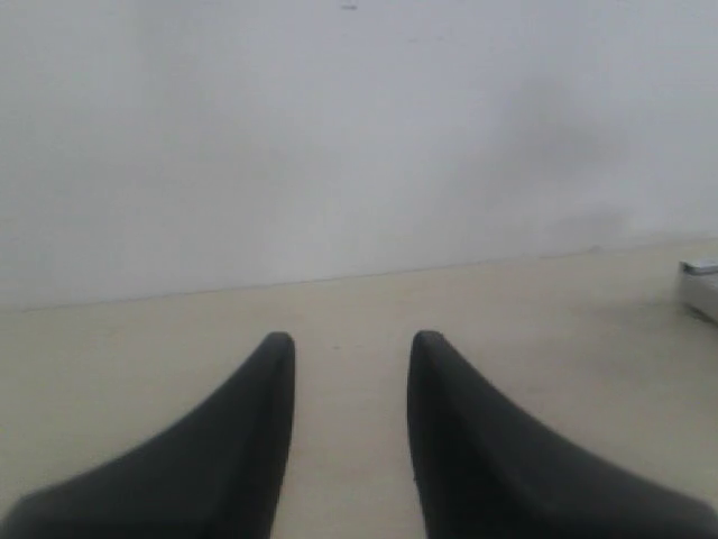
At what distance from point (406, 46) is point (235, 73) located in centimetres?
18.9

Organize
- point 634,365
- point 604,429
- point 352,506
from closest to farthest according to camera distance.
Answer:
point 352,506
point 604,429
point 634,365

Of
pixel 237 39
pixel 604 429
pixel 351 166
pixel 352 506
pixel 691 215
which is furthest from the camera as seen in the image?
pixel 691 215

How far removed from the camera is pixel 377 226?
2.251 feet

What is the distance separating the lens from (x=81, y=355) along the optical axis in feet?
1.976

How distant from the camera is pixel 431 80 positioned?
622 mm

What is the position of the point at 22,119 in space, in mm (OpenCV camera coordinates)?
(-361, -135, 602)

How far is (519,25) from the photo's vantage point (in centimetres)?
60.7

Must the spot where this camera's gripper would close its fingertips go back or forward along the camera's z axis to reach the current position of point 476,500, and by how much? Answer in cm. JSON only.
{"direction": "back", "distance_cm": 4.1}

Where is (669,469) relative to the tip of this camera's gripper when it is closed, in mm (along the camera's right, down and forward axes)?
(210, 121, 259)

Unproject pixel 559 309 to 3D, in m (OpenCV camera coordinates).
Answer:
(0.216, 0.069, 0.594)

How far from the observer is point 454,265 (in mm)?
718

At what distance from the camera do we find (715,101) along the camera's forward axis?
0.661m

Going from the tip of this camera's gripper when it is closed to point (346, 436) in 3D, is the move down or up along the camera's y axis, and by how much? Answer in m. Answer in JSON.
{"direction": "down", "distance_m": 0.120}

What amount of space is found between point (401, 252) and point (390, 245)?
0.016 metres

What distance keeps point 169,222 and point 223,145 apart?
0.116 m

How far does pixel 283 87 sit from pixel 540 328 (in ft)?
1.231

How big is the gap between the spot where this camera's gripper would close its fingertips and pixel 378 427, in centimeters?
34.6

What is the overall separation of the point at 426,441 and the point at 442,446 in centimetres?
1.2

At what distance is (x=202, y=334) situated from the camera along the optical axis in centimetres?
62.0

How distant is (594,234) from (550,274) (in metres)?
0.097

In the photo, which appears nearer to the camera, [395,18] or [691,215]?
[395,18]

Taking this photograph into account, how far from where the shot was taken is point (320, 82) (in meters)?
0.613

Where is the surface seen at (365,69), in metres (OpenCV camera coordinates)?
(0.009, -0.194, 0.611)

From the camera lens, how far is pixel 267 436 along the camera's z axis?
8.6 cm

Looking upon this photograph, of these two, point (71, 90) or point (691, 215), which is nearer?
point (71, 90)

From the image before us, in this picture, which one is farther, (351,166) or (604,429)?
(351,166)
